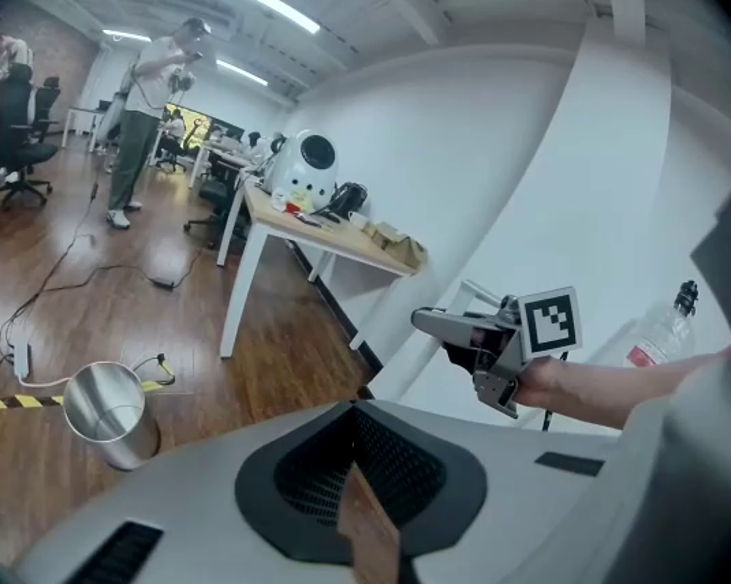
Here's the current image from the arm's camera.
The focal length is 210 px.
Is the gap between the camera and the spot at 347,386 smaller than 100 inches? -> yes
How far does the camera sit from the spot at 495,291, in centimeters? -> Along the camera's viewing axis, the spot at 495,291 is 76.3 centimeters out.
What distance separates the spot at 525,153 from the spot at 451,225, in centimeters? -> The straight-line distance between the spot at 525,153 and the spot at 451,225 is 60.3 centimeters.
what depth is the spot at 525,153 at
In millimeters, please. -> The spot at 525,153 lies at roughly 850 millimeters from the camera.
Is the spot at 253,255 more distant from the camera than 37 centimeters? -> yes
